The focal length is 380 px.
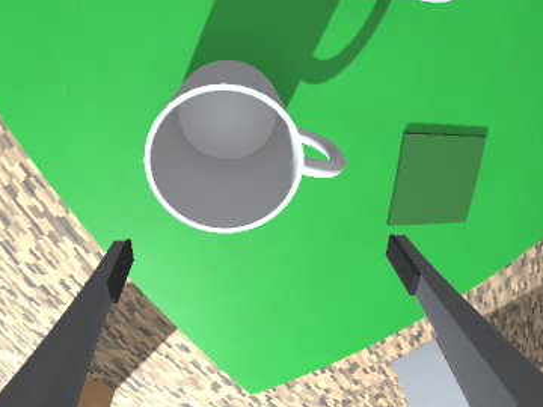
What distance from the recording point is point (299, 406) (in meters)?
1.65

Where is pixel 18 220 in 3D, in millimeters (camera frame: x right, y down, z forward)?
(-841, 81, 1091)

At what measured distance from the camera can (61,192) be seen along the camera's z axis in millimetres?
303

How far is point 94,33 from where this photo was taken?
246 mm

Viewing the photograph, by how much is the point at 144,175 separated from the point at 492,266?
0.38 metres

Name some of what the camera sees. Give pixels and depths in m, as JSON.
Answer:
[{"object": "tile", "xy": [435, 178], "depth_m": 0.324}, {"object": "mug", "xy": [230, 151], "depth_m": 0.296}]

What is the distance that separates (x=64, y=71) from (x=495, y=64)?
1.202 feet

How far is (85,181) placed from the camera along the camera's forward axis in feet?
0.99

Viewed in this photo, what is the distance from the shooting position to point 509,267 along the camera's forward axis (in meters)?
1.38

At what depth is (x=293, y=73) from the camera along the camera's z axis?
0.28 meters

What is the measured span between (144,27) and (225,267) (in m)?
0.22

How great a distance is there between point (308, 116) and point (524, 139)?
0.23 meters

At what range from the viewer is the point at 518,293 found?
1468 mm

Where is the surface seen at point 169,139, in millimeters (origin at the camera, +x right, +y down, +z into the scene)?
(-66, -41, 240)

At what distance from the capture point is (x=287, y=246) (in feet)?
1.14
